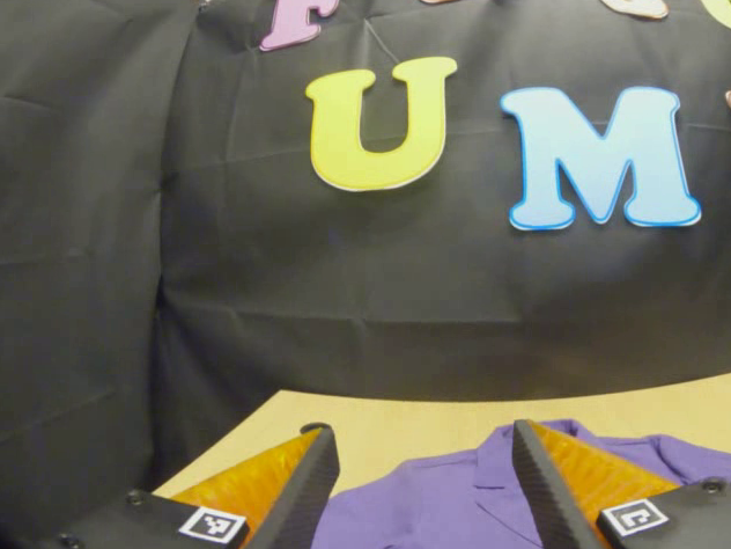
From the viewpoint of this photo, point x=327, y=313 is 82.0 centimetres away.
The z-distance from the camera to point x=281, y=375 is 88.6 centimetres.
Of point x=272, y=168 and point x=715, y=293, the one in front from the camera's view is point x=715, y=293.
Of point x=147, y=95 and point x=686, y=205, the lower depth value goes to point x=686, y=205.
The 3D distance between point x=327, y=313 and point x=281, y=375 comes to 24.0 centimetres.
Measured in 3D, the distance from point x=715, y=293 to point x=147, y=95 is 164.0 centimetres.
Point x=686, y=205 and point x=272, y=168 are 91.8 centimetres apart.
